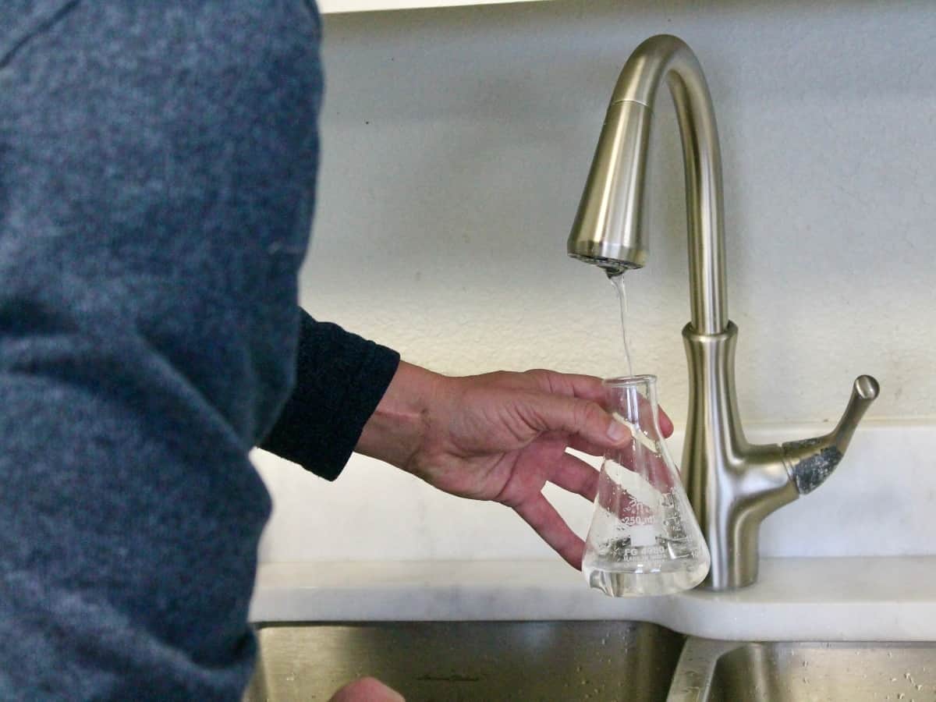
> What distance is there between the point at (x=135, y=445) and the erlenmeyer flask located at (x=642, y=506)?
42.6 centimetres.
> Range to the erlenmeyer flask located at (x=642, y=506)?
97.2 centimetres.
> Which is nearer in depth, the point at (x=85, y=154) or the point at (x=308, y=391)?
The point at (x=85, y=154).
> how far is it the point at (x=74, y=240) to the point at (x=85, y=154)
3.6 centimetres.
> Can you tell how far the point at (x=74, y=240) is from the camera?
62.5 centimetres.
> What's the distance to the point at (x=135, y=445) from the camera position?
63.3 centimetres.
